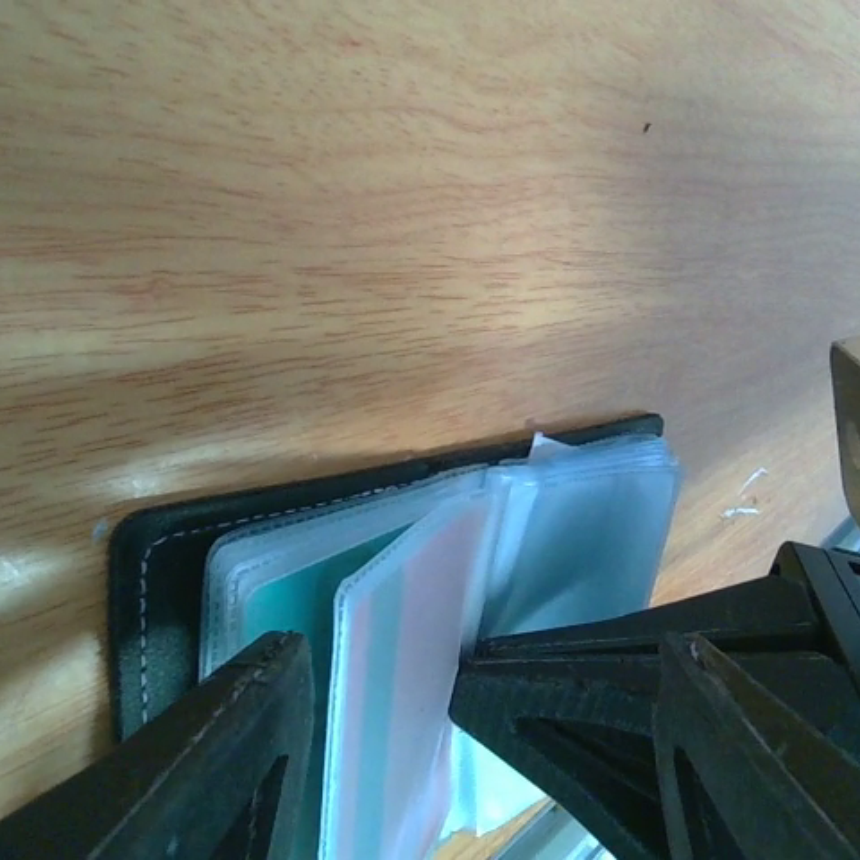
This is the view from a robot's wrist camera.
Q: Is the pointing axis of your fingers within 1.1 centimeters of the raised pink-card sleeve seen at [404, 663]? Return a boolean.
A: false
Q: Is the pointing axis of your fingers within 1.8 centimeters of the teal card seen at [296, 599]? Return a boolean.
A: false
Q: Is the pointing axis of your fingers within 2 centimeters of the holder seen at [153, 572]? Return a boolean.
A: false
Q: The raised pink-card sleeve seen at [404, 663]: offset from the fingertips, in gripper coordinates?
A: The gripper should go 1.4 centimeters to the left, 2.2 centimeters down and 2.4 centimeters forward.
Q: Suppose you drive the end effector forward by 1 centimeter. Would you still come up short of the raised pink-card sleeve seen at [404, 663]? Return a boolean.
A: true
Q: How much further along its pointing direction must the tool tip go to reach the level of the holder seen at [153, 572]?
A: The holder seen at [153, 572]: 0.6 centimeters.
